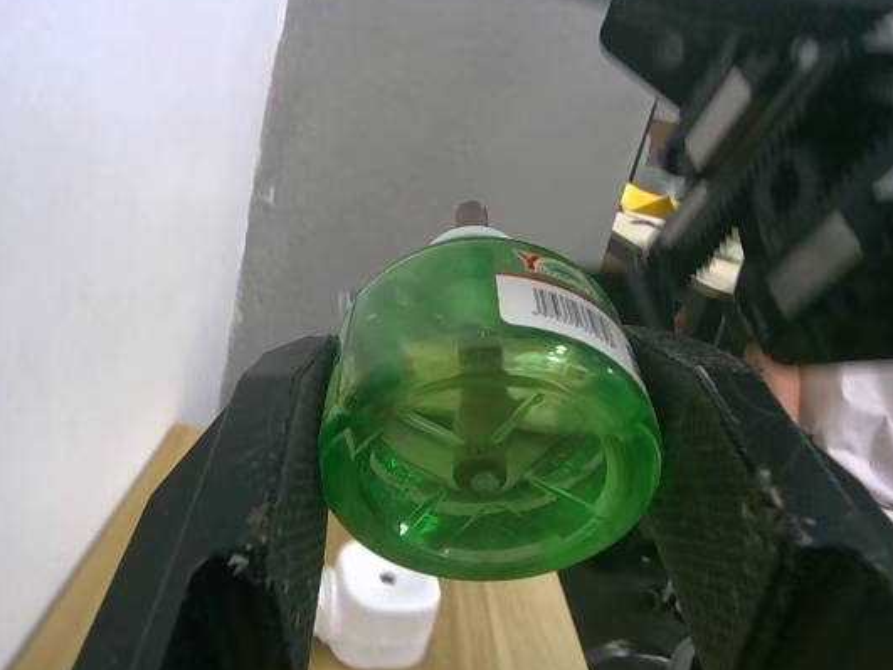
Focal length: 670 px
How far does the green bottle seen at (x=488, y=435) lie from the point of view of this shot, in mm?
79 mm.

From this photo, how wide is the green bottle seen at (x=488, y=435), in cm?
3.9 cm.

